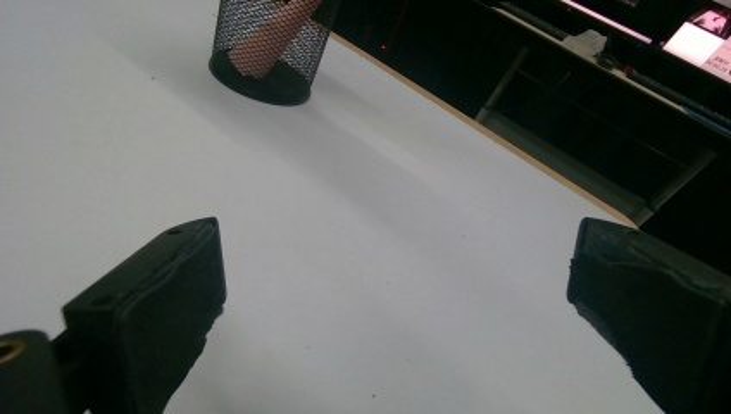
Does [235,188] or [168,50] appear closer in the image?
[235,188]

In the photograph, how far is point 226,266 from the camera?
0.519 feet

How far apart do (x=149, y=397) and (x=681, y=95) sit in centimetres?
167.7

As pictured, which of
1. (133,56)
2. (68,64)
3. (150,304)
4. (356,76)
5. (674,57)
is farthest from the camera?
(674,57)

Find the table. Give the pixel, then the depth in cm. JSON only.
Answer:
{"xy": [345, 242], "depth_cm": 20.0}

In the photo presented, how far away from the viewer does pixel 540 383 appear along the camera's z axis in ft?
0.58

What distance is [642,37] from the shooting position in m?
1.31

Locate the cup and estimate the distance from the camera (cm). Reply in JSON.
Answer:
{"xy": [268, 52], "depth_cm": 26.5}

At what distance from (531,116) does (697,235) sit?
76.9cm

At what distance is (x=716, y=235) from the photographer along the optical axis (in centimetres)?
137.9

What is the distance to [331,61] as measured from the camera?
1.383 feet

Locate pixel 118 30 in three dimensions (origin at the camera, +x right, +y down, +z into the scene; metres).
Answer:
(-0.186, -0.134, 0.281)

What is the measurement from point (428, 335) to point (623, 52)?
1629mm

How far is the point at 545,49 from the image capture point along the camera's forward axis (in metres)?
1.02

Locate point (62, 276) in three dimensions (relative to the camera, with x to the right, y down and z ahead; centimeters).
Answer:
(-10.6, 2.4, 13.0)

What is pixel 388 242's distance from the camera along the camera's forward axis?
0.705 feet

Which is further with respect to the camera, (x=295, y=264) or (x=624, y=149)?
(x=624, y=149)

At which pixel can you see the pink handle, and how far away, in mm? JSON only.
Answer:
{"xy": [278, 28], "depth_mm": 255}

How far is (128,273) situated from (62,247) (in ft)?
0.33

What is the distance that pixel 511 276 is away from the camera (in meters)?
0.24
